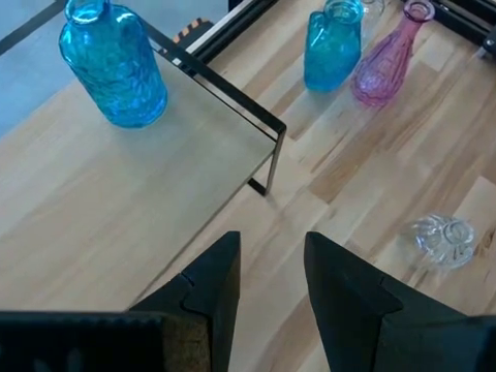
Query: Suppose a robot must pull the pink vase seen at (379, 75), not push it, so it lines up with the image centre. Which side of the pink vase seen at (379, 75) should the gripper hold, left or right?
Result: left
Query: If the pink vase seen at (379, 75) were removed, would the number of items to the right of the gripper, from the camera's view, go down?
Result: yes
Query: Does the blue vase seen at (103, 39) fail to be farther from the camera than the pink vase seen at (379, 75)?
Result: yes
Query: Stretching a string straight from the camera to each, which of the pink vase seen at (379, 75) or the blue vase seen at (103, 39) needs more string?
Result: the pink vase
